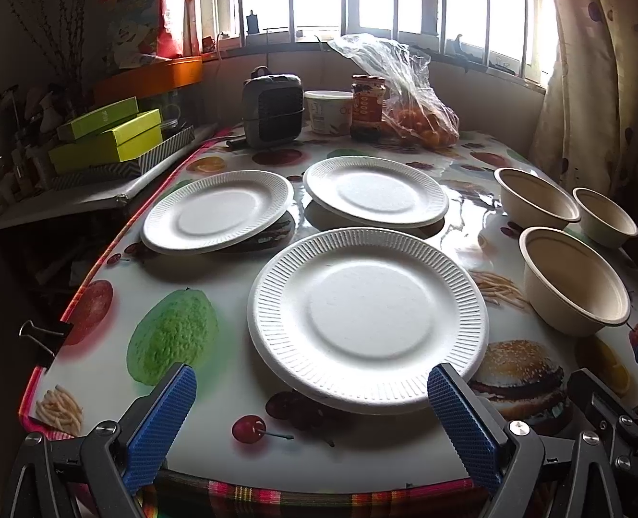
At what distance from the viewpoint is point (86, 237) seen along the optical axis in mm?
703

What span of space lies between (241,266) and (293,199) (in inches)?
4.97

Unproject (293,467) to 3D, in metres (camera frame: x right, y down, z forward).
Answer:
(-0.013, 0.108, 0.126)

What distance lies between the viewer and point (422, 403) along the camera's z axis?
0.142m

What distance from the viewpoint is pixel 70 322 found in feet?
0.644

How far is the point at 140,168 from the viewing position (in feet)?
1.506

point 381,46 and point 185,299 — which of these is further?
point 381,46

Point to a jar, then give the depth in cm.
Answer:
[367,114], 51.6 cm

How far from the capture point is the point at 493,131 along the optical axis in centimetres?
73.1

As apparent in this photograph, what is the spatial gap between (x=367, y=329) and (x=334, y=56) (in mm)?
771

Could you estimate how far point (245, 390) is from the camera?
162 mm

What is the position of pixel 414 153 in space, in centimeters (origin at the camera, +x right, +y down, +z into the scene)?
(17.8, -20.0, 50.8)

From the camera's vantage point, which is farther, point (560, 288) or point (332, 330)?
point (560, 288)

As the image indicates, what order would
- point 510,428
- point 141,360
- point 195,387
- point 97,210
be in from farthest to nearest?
1. point 97,210
2. point 141,360
3. point 195,387
4. point 510,428

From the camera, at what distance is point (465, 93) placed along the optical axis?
0.680 metres

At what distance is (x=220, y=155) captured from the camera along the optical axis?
486 mm

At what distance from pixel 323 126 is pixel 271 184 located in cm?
30.8

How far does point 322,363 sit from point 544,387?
16.3 centimetres
